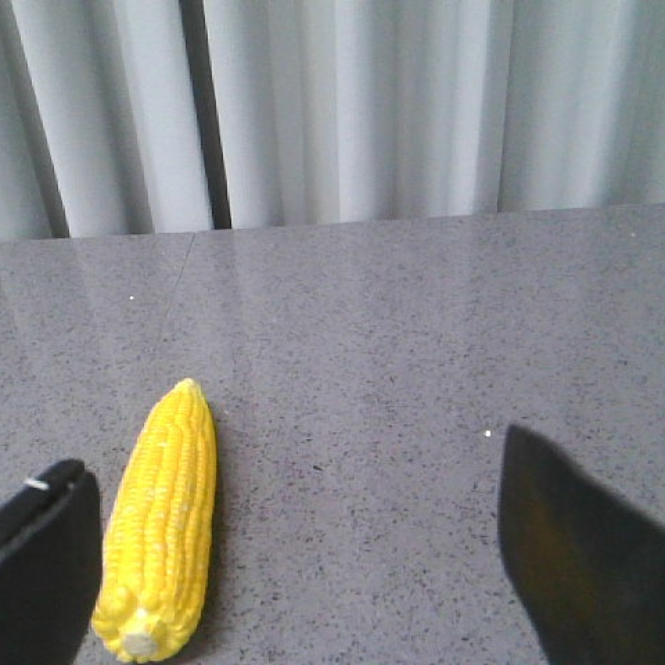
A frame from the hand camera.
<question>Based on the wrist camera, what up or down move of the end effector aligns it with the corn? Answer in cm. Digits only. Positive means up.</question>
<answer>-12.5</answer>
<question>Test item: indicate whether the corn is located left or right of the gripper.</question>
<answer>left</answer>
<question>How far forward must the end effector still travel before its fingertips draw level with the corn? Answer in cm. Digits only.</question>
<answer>15.0</answer>
